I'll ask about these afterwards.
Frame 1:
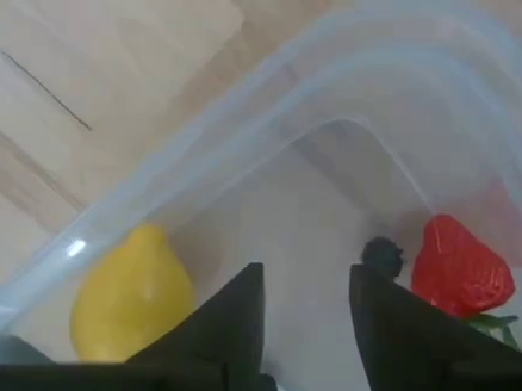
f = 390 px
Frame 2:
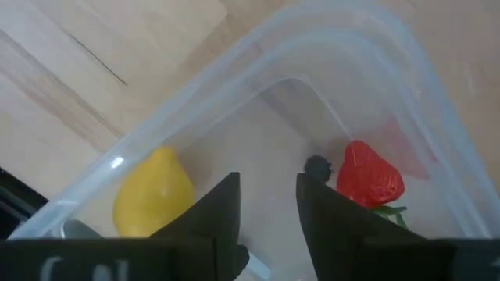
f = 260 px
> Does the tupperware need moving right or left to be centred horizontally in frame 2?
Left.
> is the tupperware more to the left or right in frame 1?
Right.
